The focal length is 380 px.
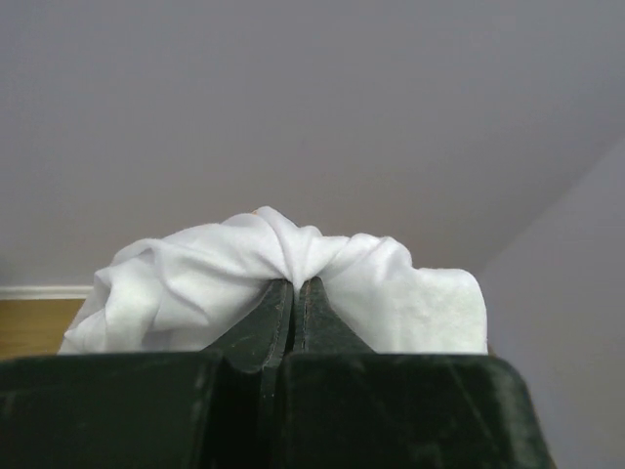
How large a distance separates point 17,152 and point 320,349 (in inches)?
18.88

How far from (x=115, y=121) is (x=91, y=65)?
0.204 feet

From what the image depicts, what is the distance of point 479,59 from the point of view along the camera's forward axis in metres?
0.443

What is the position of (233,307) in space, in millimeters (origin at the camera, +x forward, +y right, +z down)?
(128, -27, 23)

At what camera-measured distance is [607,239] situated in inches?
26.07

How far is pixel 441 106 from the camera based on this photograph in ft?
1.598

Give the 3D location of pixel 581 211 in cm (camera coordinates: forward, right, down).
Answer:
(70.5, 49.6, -5.3)

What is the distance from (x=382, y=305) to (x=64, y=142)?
428mm

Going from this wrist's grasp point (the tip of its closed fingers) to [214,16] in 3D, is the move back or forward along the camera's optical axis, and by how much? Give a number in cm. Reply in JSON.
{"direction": "forward", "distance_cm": 19.6}

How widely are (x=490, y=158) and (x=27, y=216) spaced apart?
2.144 feet

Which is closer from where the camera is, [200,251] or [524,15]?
[200,251]

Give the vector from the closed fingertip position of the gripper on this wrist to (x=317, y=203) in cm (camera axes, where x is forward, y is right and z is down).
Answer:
(43.0, 1.0, -7.1)

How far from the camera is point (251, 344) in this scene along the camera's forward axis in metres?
0.081

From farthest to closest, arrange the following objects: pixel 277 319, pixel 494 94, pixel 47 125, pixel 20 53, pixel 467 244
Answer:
pixel 467 244 → pixel 494 94 → pixel 47 125 → pixel 20 53 → pixel 277 319

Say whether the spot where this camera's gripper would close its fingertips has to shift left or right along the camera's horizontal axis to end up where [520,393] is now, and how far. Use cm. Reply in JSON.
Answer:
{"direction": "right", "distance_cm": 2.3}

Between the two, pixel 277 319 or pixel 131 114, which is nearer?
pixel 277 319

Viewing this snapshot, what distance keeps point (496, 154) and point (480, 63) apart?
7.02 inches

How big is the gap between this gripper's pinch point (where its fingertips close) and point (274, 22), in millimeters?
309

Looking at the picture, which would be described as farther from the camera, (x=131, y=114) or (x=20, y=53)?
(x=131, y=114)

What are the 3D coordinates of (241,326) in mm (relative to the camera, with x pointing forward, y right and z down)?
(92, -18, 21)

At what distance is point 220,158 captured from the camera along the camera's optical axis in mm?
474

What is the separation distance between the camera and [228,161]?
1.577 ft

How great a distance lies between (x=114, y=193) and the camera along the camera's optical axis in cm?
48.1

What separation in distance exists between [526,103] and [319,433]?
59.8cm

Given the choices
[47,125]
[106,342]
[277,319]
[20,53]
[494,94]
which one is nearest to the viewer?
[277,319]

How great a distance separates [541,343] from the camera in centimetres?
76.6

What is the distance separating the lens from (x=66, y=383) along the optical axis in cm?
3.3
